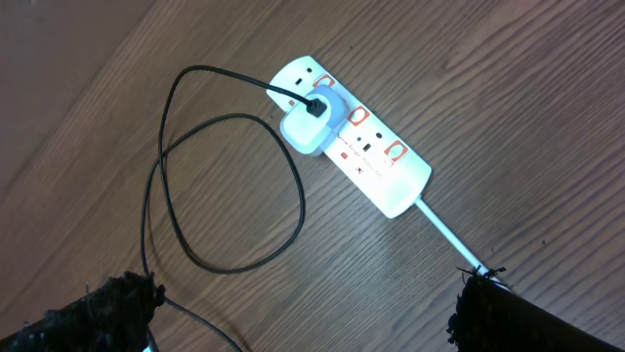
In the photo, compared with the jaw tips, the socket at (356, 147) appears higher.
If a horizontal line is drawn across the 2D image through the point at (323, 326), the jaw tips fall above it.
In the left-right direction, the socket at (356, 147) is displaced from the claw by 2 inches right.
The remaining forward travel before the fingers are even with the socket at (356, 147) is 9 inches.
